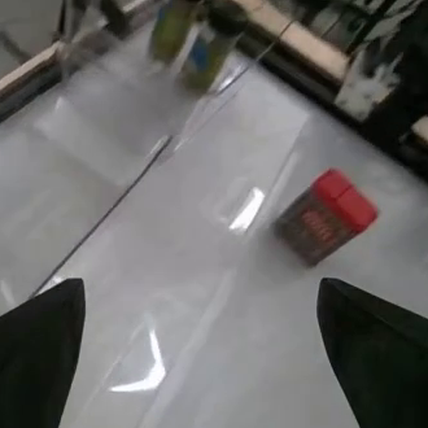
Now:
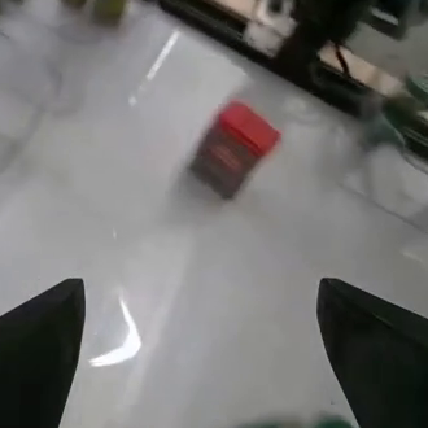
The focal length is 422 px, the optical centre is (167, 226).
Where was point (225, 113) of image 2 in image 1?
[322, 181]
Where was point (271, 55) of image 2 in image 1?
[361, 120]
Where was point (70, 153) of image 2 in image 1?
[160, 200]
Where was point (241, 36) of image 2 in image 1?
[334, 99]
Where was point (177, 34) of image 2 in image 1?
[273, 91]
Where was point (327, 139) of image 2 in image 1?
[414, 214]
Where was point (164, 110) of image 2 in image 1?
[253, 166]
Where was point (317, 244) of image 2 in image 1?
hidden
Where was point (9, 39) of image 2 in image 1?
[113, 80]
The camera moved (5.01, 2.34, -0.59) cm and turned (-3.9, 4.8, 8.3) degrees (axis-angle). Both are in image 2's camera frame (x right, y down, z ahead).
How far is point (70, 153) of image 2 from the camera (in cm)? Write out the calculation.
Same point in image 1: (160, 200)
Lens distortion: small
Without the rotation = (160, 200) rotated by (3.9, -4.8, -8.3) degrees = (119, 175)
Shift in x = 119 - 70 = 49 px
Pixels from centre = 119 - 167 = -48 px
Depth = (focal length * move right - pixels from centre * move ahead) / shift = (422 * 5.01 - (-48) * (-0.59)) / 49 = (2114.22 - 28.32) / 49 = 2085.9 / 49 = 42.6 cm
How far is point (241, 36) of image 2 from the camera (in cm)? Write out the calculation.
Same point in image 1: (334, 99)
Lens distortion: small
Without the rotation = (334, 99) rotated by (3.9, -4.8, -8.3) degrees = (276, 51)
Shift in x = 276 - 241 = 35 px
Pixels from centre = 276 - 167 = 109 px
Depth = (focal length * move right - pixels from centre * move ahead) / shift = (422 * 5.01 - 109 * (-0.59)) / 35 = (2114.22 - (-64.31)) / 35 = 2178.53 / 35 = 62.2 cm
